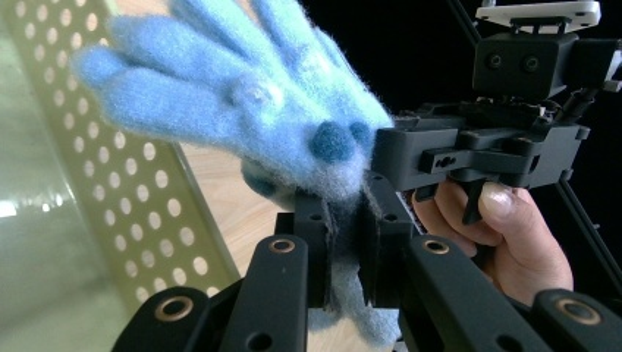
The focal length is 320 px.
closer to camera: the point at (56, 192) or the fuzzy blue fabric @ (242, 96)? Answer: the fuzzy blue fabric @ (242, 96)
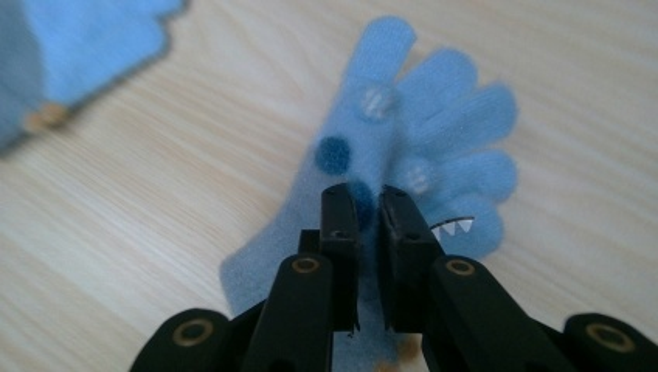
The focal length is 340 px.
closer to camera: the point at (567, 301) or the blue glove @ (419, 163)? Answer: the blue glove @ (419, 163)
